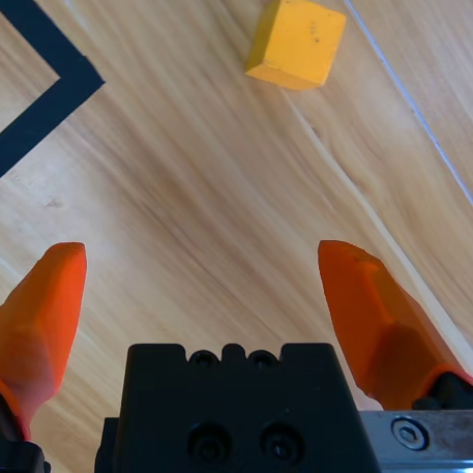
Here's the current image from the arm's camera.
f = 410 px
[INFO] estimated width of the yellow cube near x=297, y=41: 51 mm
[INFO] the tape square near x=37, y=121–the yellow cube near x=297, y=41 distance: 164 mm
